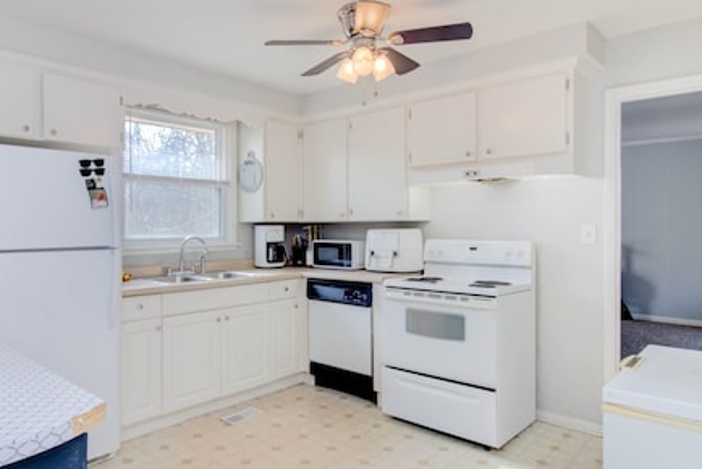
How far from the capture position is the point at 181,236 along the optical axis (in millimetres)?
3794

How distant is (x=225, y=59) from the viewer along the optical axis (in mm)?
3400

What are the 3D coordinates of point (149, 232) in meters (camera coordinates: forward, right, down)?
(3.60, -1.43, -0.02)

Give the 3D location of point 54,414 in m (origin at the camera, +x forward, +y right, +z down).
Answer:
(0.95, -0.57, 0.34)

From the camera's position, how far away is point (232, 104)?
3.85m

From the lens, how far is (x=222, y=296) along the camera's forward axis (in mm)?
3331

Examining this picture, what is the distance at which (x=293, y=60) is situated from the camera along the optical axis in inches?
137

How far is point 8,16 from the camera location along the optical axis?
2609mm

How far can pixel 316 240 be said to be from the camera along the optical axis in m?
4.42

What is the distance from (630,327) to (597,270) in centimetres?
380

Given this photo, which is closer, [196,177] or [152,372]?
[152,372]

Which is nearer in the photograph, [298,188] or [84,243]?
[84,243]

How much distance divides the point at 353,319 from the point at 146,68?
7.09ft

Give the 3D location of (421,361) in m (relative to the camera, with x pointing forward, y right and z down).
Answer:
(3.19, 0.41, 0.76)

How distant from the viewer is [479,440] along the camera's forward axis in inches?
115

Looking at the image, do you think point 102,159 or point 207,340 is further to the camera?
point 207,340

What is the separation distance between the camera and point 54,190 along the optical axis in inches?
93.4

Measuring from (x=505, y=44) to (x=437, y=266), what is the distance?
147 cm

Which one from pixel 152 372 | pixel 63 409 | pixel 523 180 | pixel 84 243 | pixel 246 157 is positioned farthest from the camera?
pixel 246 157

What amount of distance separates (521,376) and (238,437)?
5.51 ft

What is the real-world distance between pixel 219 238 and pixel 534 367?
2.39m

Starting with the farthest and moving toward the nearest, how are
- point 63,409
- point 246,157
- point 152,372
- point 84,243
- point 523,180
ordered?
1. point 246,157
2. point 523,180
3. point 152,372
4. point 84,243
5. point 63,409

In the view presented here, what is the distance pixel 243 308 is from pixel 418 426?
133 cm
